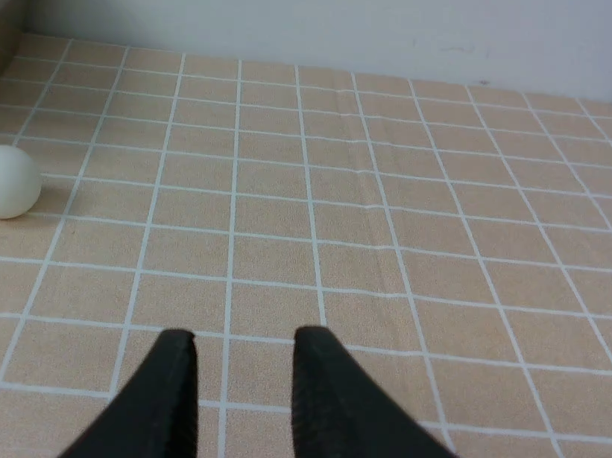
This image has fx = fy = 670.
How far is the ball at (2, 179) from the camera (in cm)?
36.7
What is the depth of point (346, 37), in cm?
57.6
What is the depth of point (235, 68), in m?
0.575
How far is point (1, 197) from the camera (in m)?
0.362
